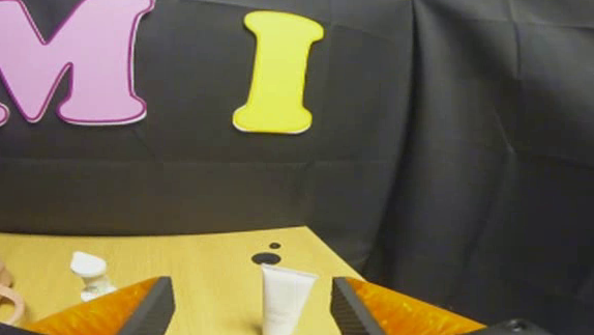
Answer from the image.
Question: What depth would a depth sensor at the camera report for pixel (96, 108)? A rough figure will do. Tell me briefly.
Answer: By my estimate, pixel (96, 108) is 47 cm from the camera.

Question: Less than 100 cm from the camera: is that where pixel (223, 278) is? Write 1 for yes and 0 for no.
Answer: 1

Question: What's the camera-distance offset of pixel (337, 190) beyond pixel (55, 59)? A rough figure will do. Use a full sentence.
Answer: With pixel (55, 59) set to zero depth, pixel (337, 190) sits at 38 cm.

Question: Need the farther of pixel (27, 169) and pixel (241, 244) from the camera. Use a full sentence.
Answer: Of pixel (27, 169) and pixel (241, 244), the more distant from the viewpoint is pixel (241, 244).

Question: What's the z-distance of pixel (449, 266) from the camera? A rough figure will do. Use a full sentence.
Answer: Seen from the camera, pixel (449, 266) lies at a depth of 78 cm.

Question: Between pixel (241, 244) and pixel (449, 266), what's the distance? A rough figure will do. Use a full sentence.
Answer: Taking depth into account, pixel (241, 244) and pixel (449, 266) are 55 cm apart.

